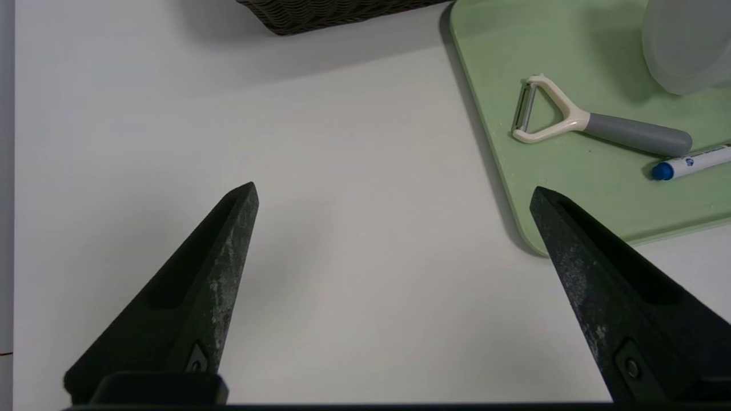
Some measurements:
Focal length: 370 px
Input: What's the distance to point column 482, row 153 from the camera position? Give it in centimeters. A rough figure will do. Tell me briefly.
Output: The distance from the camera to point column 482, row 153 is 33 cm.
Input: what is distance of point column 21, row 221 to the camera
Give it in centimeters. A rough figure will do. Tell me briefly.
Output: Point column 21, row 221 lies at roughly 33 cm from the camera.
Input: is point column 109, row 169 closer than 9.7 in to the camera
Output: no
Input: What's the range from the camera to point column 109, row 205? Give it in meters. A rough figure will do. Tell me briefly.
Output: From the viewpoint of this photo, point column 109, row 205 is 0.33 m away.
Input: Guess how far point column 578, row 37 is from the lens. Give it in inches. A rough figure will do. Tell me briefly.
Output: The distance between the lens and point column 578, row 37 is 14 in.
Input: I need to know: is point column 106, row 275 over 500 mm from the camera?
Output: no
